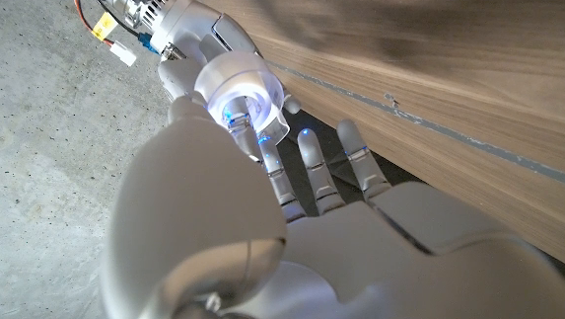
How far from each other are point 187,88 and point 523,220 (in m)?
0.448

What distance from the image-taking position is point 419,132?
0.984ft

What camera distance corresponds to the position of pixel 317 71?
0.358 metres

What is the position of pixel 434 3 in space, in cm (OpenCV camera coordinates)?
(8.8, -8.4, 13.9)

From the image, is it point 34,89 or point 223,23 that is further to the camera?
point 34,89

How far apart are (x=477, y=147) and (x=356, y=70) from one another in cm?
14.4

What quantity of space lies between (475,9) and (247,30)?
369 millimetres

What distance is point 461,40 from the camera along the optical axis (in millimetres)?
148

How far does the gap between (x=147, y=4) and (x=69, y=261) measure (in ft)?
3.148

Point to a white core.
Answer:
(243, 89)

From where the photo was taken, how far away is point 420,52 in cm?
18.0

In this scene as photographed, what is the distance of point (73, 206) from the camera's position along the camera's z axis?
665 mm

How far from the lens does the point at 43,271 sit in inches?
27.16

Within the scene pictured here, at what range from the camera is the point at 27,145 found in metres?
0.540

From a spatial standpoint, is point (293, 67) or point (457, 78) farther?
point (293, 67)

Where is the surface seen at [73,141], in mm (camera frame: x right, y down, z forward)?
(-607, -47, 597)

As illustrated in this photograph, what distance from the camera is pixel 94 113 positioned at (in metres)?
0.599

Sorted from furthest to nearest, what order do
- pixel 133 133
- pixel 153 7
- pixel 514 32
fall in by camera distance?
pixel 133 133
pixel 153 7
pixel 514 32
